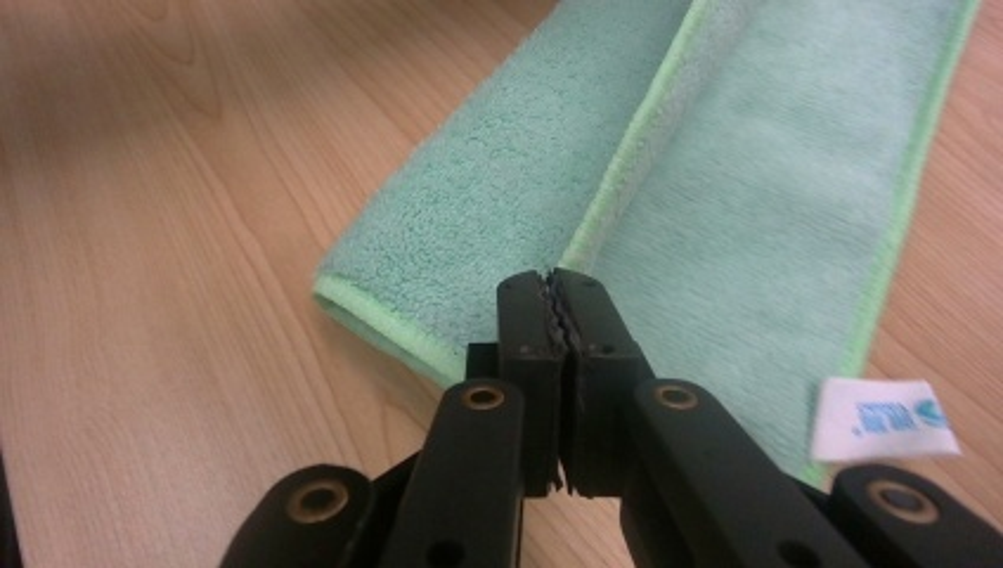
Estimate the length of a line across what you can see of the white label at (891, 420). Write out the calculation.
True size ~ 3.5 cm
Endpoints: (814, 420), (947, 420)
Size in the image = 947 - 814 = 133 px
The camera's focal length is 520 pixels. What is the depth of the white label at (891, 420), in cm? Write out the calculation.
Distance = focal length * true size / size in the image = 520 * 3.5 / 133 = 13.7 cm
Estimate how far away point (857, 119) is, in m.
0.19
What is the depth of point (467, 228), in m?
0.17
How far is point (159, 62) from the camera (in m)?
0.22
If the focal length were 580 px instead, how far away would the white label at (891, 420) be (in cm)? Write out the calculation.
Distance = focal length * true size / size in the image = 580 * 3.5 / 133 = 15.3 cm
